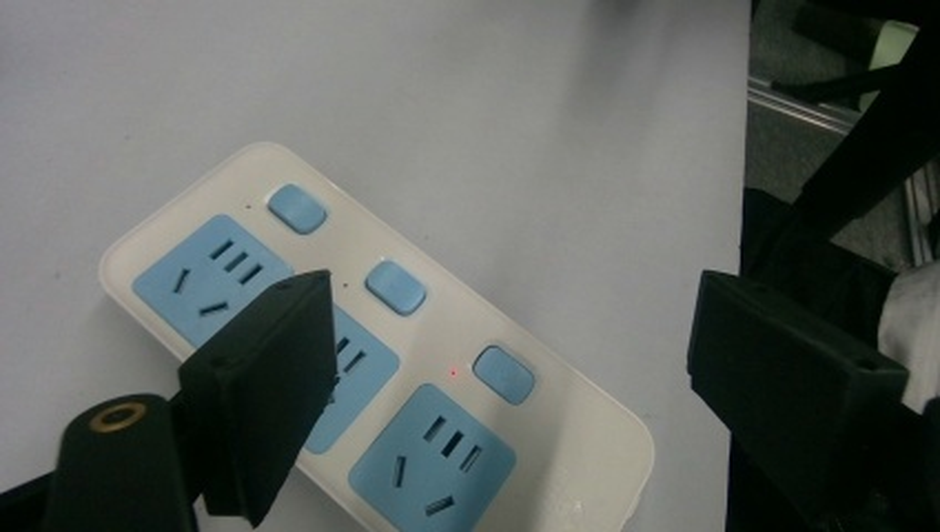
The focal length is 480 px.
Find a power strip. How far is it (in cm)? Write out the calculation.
Location: (471, 437)
Endpoints: (304, 468), (451, 276)
Apparent span = sqrt((451 - 304)^2 + (468 - 276)^2) = 242 px
Physical span: about 6.8 cm
Depth = focal length * physical span / apparent span = 480 * 6.8 / 242 = 13.5 cm
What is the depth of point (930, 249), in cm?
105.0
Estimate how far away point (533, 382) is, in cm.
14.3
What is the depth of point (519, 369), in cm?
14.4
